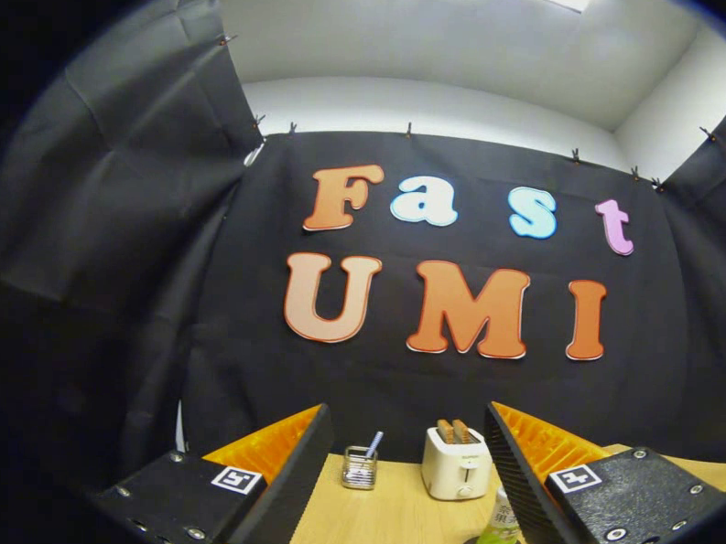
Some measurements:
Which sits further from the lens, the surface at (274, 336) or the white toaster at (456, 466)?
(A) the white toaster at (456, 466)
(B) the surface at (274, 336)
(B) the surface at (274, 336)
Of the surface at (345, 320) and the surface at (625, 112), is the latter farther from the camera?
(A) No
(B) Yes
(B) Yes
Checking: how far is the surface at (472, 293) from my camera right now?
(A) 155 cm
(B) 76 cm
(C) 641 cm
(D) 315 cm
(B) 76 cm
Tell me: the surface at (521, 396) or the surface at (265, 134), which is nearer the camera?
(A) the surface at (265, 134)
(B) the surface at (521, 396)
(B) the surface at (521, 396)
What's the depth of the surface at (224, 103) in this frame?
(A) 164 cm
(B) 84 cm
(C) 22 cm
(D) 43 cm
(B) 84 cm
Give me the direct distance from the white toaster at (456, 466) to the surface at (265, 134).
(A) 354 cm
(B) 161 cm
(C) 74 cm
(B) 161 cm
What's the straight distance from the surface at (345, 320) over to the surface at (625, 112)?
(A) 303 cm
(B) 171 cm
(A) 303 cm
